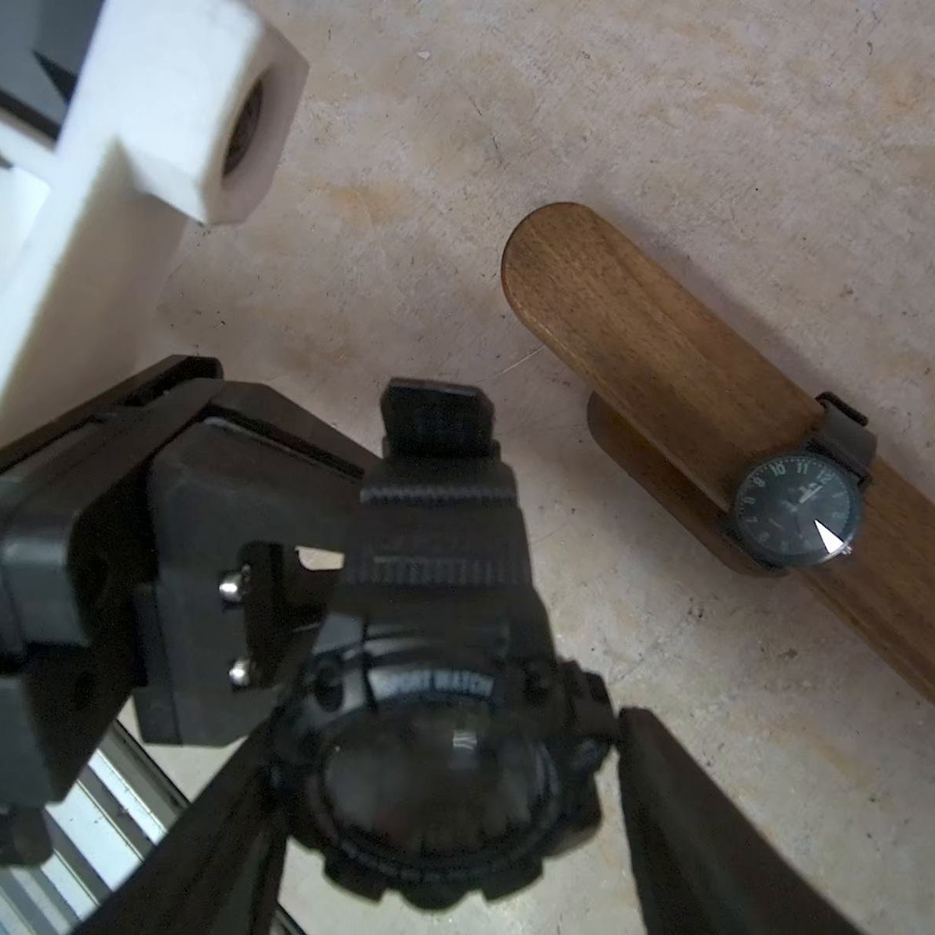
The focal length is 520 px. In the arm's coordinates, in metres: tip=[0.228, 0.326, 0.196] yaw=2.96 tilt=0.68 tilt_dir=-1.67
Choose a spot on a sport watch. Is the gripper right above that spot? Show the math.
Sport watch: pixel (425, 777)
Spot straight below the gripper: (453, 758)
Gap right in the picture: about -0.004 m
Gap up in the picture: about 0.003 m
Picture right, in the arm's axes = (cos(yaw), sin(yaw)) = (cos(2.96), sin(2.96)) = (-0.984, 0.181)
Picture up, in the arm's axes = (-sin(yaw), cos(yaw)) = (-0.181, -0.984)
Move = gap right * picture right + gap up * picture up = -0.004 * (-0.984, 0.181) + 0.003 * (-0.181, -0.984) = (0.003, -0.004) m
Goal = tip + move = (0.228, 0.326) + (0.003, -0.004) = (0.231, 0.322) m
Length of the move = sqrt(0.003^2 + (-0.004)^2) = 0.005 m
Lined up (within 0.02 m)? 0.005 < 0.02, so yes
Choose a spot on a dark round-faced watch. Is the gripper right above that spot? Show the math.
Dark round-faced watch: pixel (792, 505)
Spot straight below the gripper: (453, 758)
Gap right in the picture: about 0.116 m
Gap up in the picture: about 0.056 m
Picture right, in the arm's axes = (cos(yaw), sin(yaw)) = (cos(2.96), sin(2.96)) = (-0.984, 0.181)
Picture up, in the arm's axes = (-sin(yaw), cos(yaw)) = (-0.181, -0.984)
Move = gap right * picture right + gap up * picture up = 0.116 * (-0.984, 0.181) + 0.056 * (-0.181, -0.984) = (-0.124, -0.034) m
Goal = tip + move = (0.228, 0.326) + (-0.124, -0.034) = (0.104, 0.292) m
Length of the move = sqrt((-0.124)^2 + (-0.034)^2) = 0.129 m
Lined up (within 0.02 m)? 0.129 >= 0.02, so no
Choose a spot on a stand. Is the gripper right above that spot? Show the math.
Stand: pixel (669, 348)
Spot straight below the gripper: (453, 758)
Gap right in the picture: about 0.077 m
Gap up in the picture: about 0.113 m
Picture right, in the arm's axes = (cos(yaw), sin(yaw)) = (cos(2.96), sin(2.96)) = (-0.984, 0.181)
Picture up, in the arm's axes = (-sin(yaw), cos(yaw)) = (-0.181, -0.984)
Move = gap right * picture right + gap up * picture up = 0.077 * (-0.984, 0.181) + 0.113 * (-0.181, -0.984) = (-0.096, -0.097) m
Goal = tip + move = (0.228, 0.326) + (-0.096, -0.097) = (0.132, 0.229) m
Length of the move = sqrt((-0.096)^2 + (-0.097)^2) = 0.136 m
Lined up (within 0.02 m)? 0.136 >= 0.02, so no
